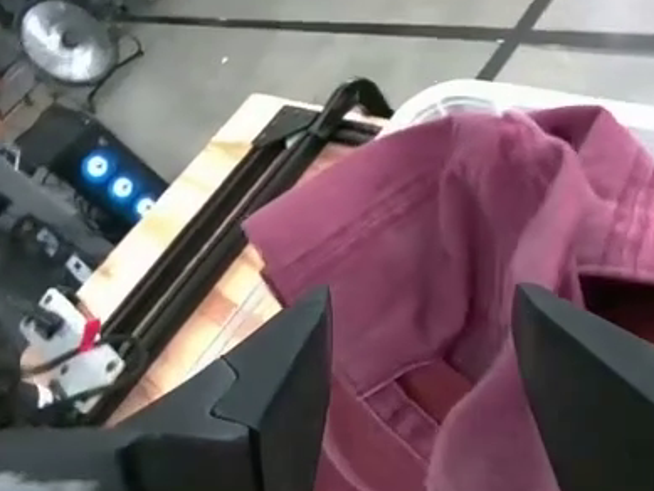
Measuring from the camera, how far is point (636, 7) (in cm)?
165.7

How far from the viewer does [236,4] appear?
3.32 meters

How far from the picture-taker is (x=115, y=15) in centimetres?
412.4

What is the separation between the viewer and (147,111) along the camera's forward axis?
303.7 cm

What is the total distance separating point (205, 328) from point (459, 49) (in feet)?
5.85

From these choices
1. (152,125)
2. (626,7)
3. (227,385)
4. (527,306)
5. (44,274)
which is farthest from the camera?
(152,125)

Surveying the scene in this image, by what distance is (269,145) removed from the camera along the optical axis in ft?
1.91

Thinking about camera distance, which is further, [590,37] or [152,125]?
[152,125]

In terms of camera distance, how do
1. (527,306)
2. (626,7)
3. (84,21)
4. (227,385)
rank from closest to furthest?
(227,385) < (527,306) < (626,7) < (84,21)

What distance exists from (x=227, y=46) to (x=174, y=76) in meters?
0.37

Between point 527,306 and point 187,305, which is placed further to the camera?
point 187,305

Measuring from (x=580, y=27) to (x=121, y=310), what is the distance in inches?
69.54

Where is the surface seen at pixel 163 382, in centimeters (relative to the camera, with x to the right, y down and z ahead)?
(-13.7, 11.7, 48.8)

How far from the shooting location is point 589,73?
1589 mm

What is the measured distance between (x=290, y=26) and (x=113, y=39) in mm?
1499

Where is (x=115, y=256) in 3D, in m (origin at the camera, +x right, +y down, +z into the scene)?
(-0.233, 0.011, 0.633)

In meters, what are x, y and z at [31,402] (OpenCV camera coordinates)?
(-0.235, 0.125, 0.466)

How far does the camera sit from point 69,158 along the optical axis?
1.95 metres

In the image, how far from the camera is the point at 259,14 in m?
3.07

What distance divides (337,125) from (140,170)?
170.2cm

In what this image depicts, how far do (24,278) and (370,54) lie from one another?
1568 millimetres

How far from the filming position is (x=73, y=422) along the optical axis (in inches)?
18.98
